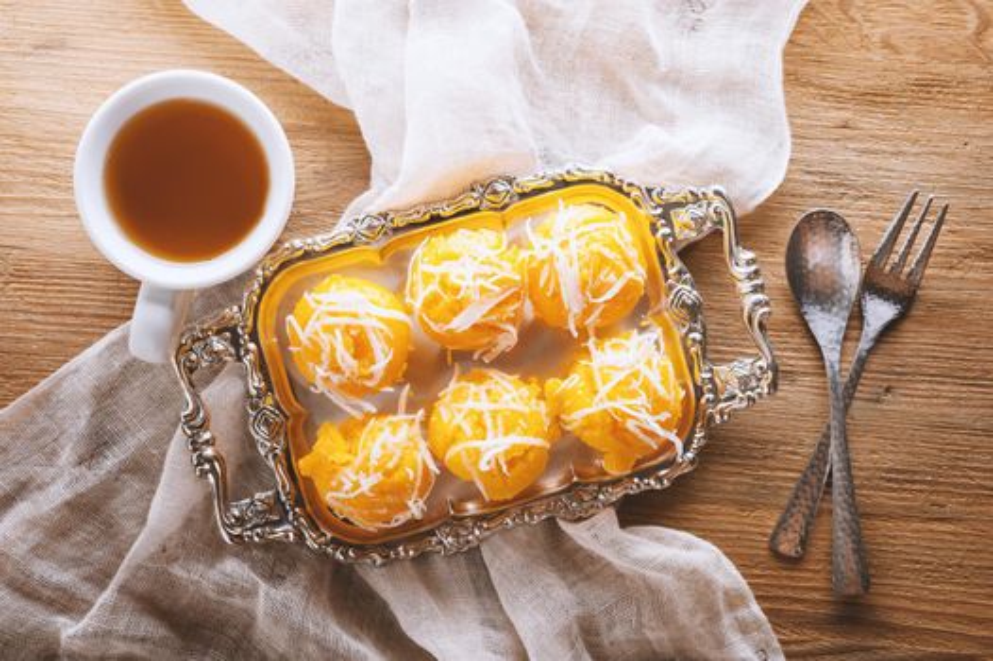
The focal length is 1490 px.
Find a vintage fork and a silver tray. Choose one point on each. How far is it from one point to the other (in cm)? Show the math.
Vintage fork: at (875, 320), depth ≈ 61.1 cm
Silver tray: at (474, 525), depth ≈ 58.8 cm
Difference in the image plane ≈ 18.3 cm
Depth difference = 61.1 − 58.8 = 2.3 cm
Straight-line distance = √(difference in the image plane² + depth difference²) = √(18.3² + 2.3²) = 18.4 cm
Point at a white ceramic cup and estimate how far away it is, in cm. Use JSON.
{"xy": [150, 267], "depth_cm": 56.6}
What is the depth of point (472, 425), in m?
0.561
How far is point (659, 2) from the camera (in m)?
0.609
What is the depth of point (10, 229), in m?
0.603
